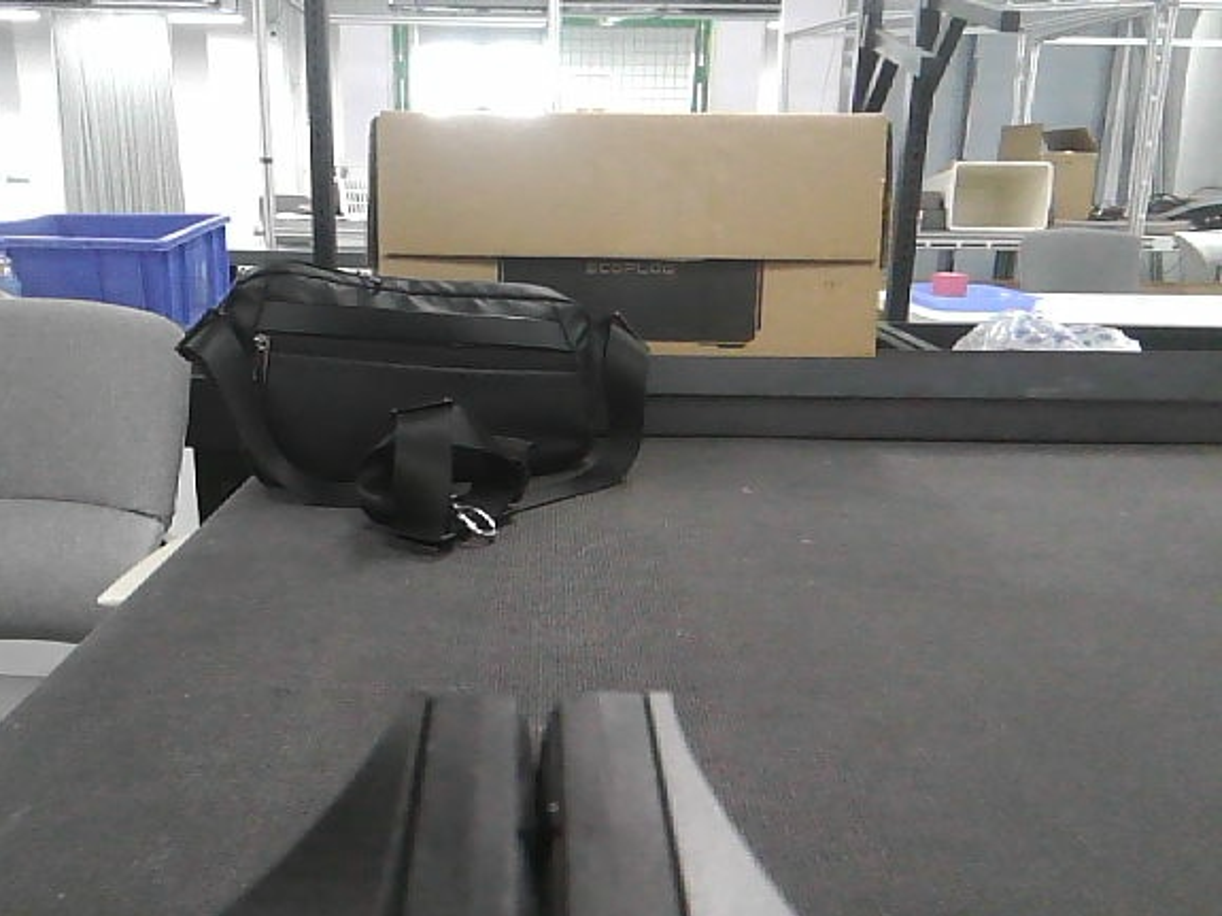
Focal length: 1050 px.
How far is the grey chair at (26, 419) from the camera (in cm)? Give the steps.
Actual size ≈ 39.2 cm
Edges: (26, 300), (26, 638)
Size in pixels = 638 - 300 = 338 px
Depth = focal length · actual size / size in pixels = 1050 · 39.2 / 338 = 121.8 cm
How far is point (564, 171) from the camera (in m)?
0.925
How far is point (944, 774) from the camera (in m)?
0.433
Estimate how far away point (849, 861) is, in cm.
37.9
